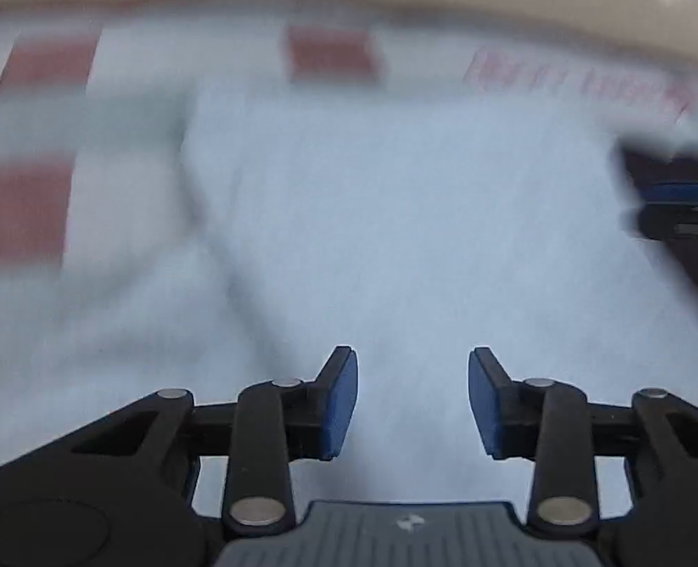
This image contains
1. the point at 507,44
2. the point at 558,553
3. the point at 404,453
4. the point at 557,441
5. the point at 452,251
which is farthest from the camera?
the point at 507,44

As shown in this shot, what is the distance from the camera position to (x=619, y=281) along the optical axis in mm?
256

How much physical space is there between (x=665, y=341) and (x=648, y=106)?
0.289 metres

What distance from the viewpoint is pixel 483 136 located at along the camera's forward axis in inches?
12.43

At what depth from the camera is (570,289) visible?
24.9 cm

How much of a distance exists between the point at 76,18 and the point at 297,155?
22.1 centimetres

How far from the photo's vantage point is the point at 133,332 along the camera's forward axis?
0.200 m

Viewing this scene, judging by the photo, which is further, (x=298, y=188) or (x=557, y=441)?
(x=298, y=188)

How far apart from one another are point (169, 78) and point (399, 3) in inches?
9.00

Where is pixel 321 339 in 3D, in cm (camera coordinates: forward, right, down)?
(21.2, -1.1, 2.3)

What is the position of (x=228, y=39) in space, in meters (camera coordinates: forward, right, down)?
(0.325, -0.087, -0.166)

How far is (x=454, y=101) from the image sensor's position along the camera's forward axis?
0.334 m

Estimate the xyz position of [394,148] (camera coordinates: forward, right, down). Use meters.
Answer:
(0.293, 0.026, -0.077)

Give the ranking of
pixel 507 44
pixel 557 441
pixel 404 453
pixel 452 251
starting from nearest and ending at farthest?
1. pixel 557 441
2. pixel 404 453
3. pixel 452 251
4. pixel 507 44

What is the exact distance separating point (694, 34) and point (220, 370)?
65.4cm

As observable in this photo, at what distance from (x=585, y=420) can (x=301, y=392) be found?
0.188ft

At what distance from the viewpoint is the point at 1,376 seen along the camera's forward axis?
0.175 metres

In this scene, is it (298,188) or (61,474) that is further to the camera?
(298,188)

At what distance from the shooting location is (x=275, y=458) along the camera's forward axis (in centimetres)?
8.0

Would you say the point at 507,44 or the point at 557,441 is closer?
the point at 557,441

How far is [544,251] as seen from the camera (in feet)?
0.858

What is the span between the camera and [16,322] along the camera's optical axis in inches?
7.42
